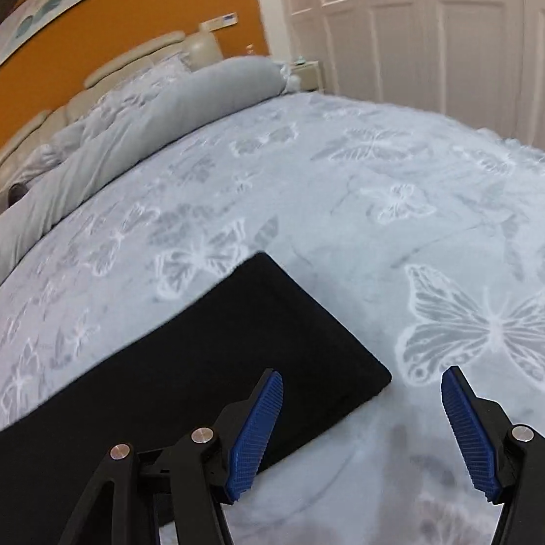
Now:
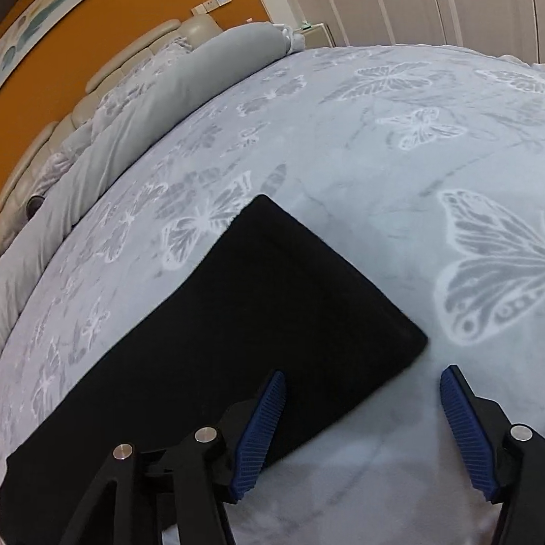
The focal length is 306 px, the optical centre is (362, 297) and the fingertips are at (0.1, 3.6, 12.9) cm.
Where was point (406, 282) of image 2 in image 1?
[374, 337]
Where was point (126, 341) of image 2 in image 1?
[120, 358]
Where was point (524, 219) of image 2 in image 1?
[470, 294]
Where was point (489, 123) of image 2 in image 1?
[455, 204]
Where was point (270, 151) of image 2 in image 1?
[263, 201]
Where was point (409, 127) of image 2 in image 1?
[388, 201]
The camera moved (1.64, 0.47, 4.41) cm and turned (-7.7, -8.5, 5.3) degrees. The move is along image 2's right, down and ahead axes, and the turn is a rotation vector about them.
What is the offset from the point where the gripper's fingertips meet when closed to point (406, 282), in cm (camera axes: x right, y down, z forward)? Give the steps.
Match in image 1: (374, 337)
Lens distortion: small
Without the rotation = (374, 337) rotated by (7.7, 8.5, -5.3) degrees = (422, 293)
Shift in x = 422 - 406 = 16 px
Pixels from centre = 422 - 362 = 60 px
Depth = (focal length × move right - pixels from centre × move ahead) / shift = (306 × 1.64 - 60 × 4.41) / 16 = (501.84 - 264.6) / 16 = 237.24 / 16 = 14.8 cm
Right of the camera = (x - centre x) × depth / focal length = (406 - 362) × 14.8 / 306 = 2.1 cm
Down from the camera = (y - centre y) × depth / focal length = (282 - 297) × 14.8 / 306 = -0.7 cm
Offset = (right, down, depth) - fingertips = (2.1, -0.7, 14.8) - (0.1, 3.6, 12.9) = (2.0, -4.3, 1.9) cm
Would the fingertips close on that exact spot? no
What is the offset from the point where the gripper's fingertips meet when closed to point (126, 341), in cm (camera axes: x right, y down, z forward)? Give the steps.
Match in image 1: (120, 358)
Lens distortion: significant, but it mostly cancels in the depth
Without the rotation = (120, 358) rotated by (7.7, 8.5, -5.3) degrees = (194, 330)
Shift in x = 194 - 126 = 68 px
Pixels from centre = 194 - 362 = -168 px
Depth = (focal length × move right - pixels from centre × move ahead) / shift = (306 × 1.64 - (-168) × 4.41) / 68 = (501.84 - (-740.88)) / 68 = 1242.72 / 68 = 18.3 cm
Right of the camera ≈ -18.3 cm
Down from the camera ≈ 3.4 cm
Offset = (right, down, depth) - fingertips = (-18.3, 3.4, 18.3) - (0.1, 3.6, 12.9) = (-18.4, -0.2, 5.4) cm
Would the fingertips close on that exact spot? no
